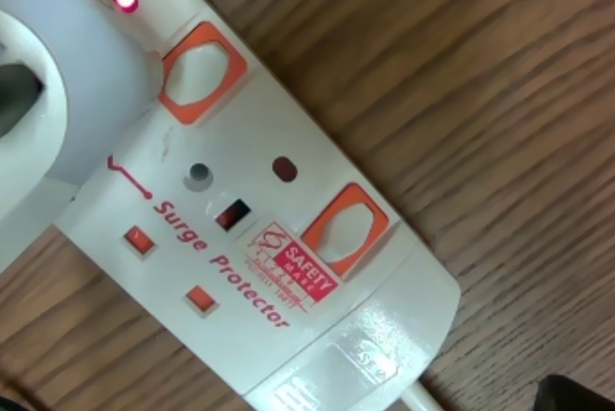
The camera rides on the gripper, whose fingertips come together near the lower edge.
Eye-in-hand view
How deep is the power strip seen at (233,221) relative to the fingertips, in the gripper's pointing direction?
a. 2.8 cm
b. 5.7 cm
b

